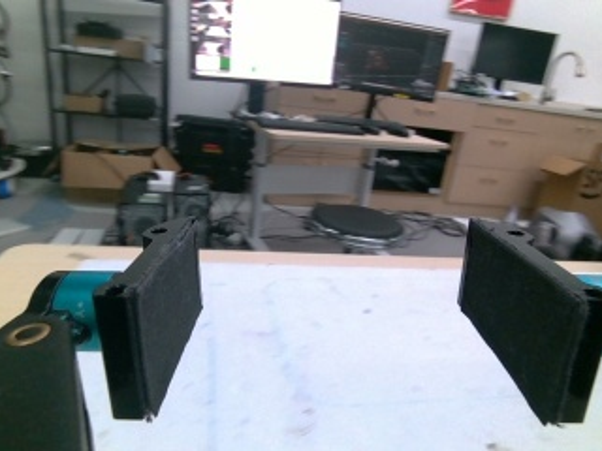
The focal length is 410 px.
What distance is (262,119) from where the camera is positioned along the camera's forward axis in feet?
5.43

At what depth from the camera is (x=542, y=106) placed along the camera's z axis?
2998 mm

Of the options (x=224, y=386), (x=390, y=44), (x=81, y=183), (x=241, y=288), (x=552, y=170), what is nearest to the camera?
(x=224, y=386)

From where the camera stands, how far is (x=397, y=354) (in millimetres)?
331

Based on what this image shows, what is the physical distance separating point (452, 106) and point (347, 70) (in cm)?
117.1

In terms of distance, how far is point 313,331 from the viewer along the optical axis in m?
0.34

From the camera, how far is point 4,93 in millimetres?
2677

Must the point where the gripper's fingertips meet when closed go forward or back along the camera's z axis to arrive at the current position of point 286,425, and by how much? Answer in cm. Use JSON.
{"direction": "forward", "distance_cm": 13.5}

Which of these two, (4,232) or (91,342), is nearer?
(91,342)

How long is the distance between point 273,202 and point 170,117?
1077 millimetres

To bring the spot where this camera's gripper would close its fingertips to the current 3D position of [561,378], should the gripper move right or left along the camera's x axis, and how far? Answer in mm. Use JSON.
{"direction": "right", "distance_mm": 38}

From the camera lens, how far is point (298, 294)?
0.40m

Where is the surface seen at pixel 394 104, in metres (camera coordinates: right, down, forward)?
(0.599, -0.783, 2.649)

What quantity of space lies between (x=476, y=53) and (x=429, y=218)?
1.38 metres

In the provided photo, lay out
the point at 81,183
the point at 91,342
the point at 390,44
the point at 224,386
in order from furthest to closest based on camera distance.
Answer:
1. the point at 81,183
2. the point at 390,44
3. the point at 224,386
4. the point at 91,342

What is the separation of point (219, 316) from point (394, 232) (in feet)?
3.35

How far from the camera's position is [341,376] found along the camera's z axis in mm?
297

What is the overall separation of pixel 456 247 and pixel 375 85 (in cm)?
113.0

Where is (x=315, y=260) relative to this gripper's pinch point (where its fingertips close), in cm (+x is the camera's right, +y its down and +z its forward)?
(1.0, 3.5, 38.6)

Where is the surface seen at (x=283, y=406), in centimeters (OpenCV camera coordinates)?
(-1.2, 11.7, 26.2)

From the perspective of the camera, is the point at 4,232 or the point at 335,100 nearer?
the point at 4,232

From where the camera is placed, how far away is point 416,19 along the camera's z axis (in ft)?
9.94

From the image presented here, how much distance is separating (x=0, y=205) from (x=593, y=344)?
2.72m

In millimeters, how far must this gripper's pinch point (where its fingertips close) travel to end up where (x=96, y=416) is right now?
208

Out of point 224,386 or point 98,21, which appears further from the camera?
point 98,21

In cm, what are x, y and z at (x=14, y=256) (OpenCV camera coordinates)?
(-31.4, 3.4, 43.6)

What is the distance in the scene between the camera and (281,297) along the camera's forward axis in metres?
0.39
